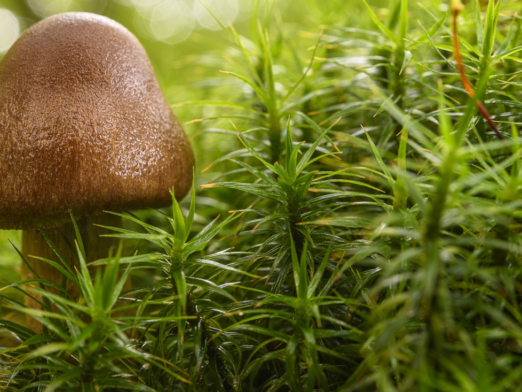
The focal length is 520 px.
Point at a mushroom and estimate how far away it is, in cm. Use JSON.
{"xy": [67, 140], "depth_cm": 7.4}
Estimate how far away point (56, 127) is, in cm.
7.5
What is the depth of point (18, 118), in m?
0.08
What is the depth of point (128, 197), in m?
0.07
